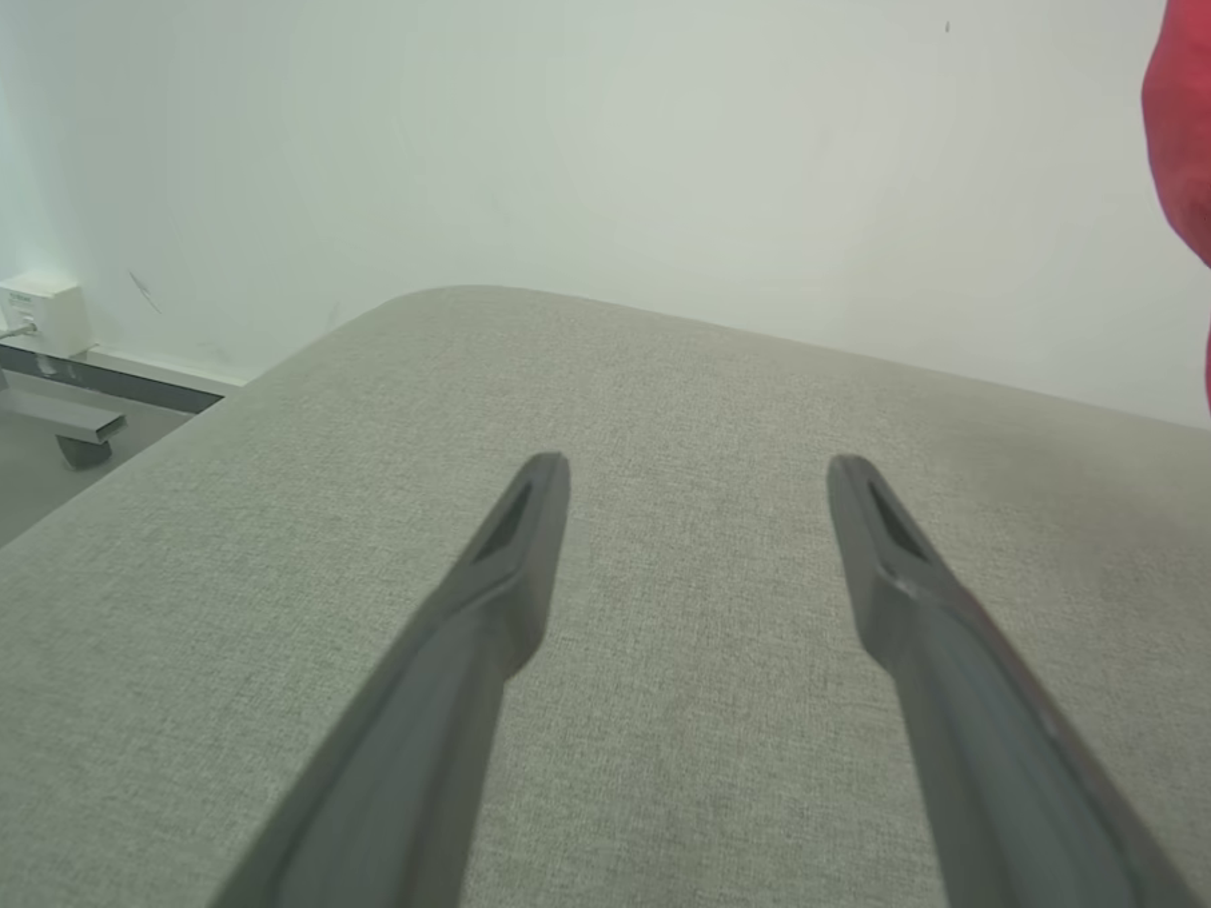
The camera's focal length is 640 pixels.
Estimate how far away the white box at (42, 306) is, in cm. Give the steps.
Actual size ≈ 10.8 cm
Edges: (35, 272), (53, 356)
Size in the image = √((53 − 35)² + (356 − 272)²) = 86 px
Depth = focal length × actual size / size in the image = 640 × 10.8 / 86 = 80.4 cm
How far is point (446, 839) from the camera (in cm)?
6.4
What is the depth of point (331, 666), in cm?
21.7
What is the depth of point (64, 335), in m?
0.80
